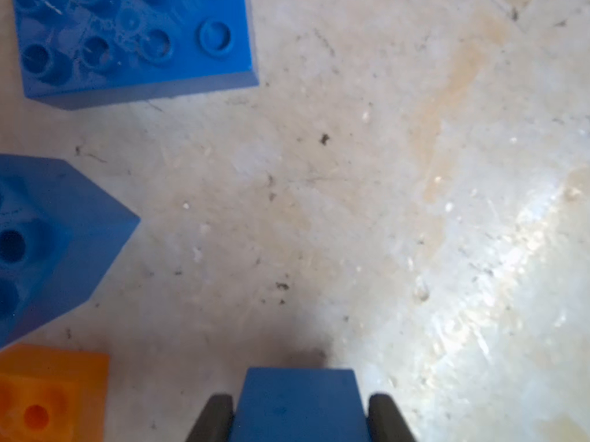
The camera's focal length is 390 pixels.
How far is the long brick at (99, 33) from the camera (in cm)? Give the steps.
Actual span ≈ 6.2 cm
Opposite edges: (18, 44), (248, 15)
Span in the image = √((248 - 18)² + (44 - 15)²) = 232 px
Depth = focal length × actual span / span in the image = 390 × 6.2 / 232 = 10.4 cm
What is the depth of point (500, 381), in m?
0.129
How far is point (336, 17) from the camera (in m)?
0.124
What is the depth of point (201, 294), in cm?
12.7
